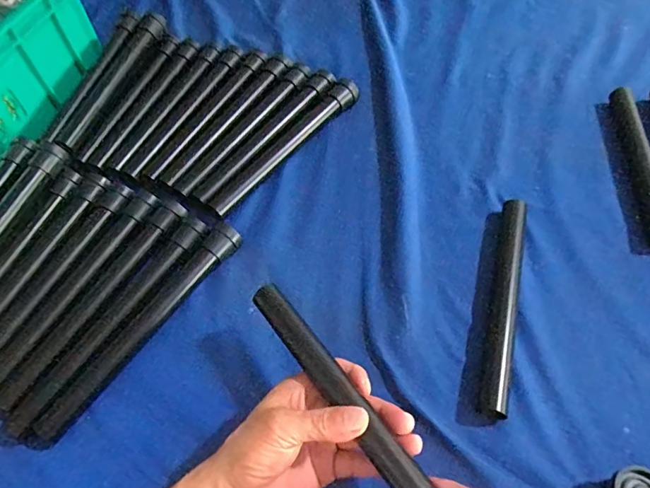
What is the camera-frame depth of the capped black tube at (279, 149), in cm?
56.3
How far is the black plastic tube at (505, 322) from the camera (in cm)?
44.0
